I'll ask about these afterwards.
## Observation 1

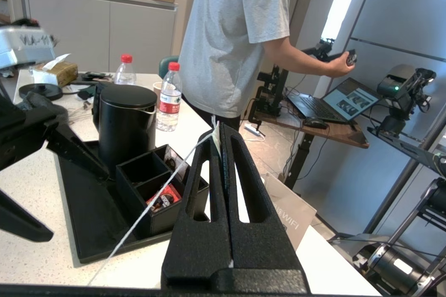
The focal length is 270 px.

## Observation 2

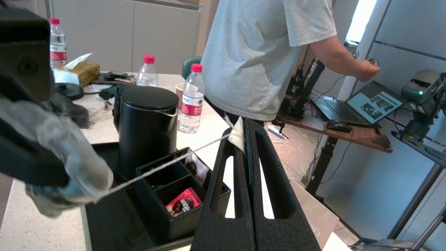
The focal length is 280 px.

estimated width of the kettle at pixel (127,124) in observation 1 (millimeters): 121
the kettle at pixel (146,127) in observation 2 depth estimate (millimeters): 551
